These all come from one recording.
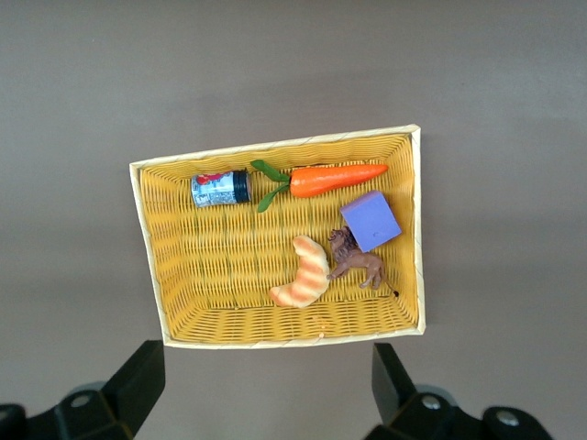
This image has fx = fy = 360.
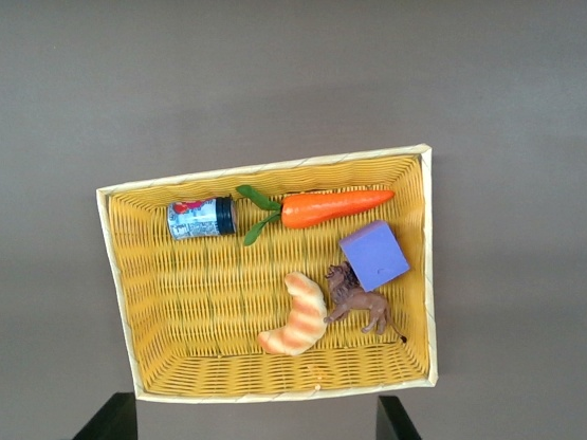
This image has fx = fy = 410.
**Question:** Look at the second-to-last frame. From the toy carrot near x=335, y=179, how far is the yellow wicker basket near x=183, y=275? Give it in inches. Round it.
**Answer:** 11 inches

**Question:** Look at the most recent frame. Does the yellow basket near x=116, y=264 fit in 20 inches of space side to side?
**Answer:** Yes

